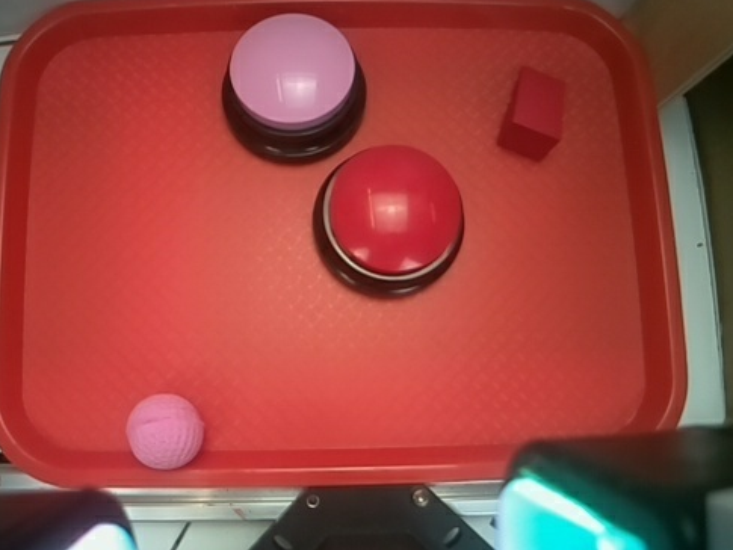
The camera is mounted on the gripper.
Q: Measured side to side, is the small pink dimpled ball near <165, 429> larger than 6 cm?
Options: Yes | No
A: No
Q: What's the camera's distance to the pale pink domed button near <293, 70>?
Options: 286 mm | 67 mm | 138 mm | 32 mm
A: 286 mm
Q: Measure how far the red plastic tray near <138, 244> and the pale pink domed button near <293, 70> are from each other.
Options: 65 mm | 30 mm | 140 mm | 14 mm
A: 140 mm
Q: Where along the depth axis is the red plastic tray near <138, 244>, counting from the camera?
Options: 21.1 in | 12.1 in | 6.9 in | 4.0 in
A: 12.1 in
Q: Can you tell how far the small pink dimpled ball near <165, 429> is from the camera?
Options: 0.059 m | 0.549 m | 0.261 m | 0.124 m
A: 0.261 m
